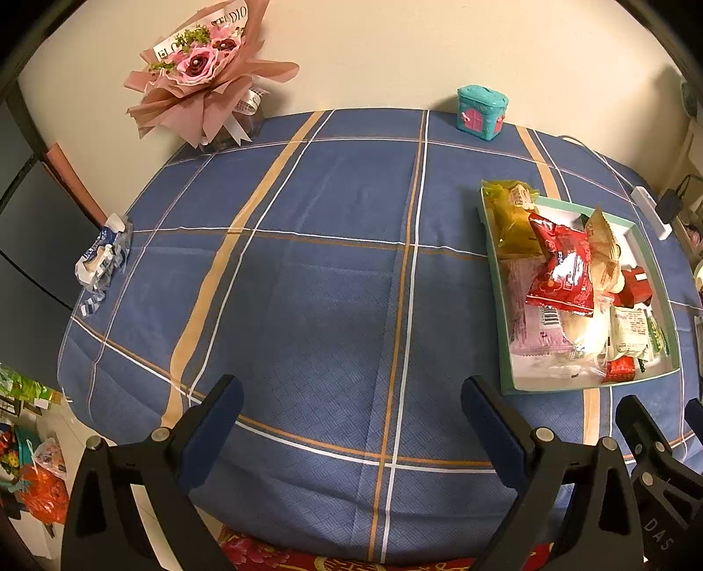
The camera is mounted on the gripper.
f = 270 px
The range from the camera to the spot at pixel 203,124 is 14.2 in.
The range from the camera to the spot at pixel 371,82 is 16.3 in.
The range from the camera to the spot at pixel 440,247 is 10.8 in.
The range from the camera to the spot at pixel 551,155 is 13.3 in.
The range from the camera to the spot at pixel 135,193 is 18.8 in.
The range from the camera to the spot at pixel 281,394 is 8.8 in.
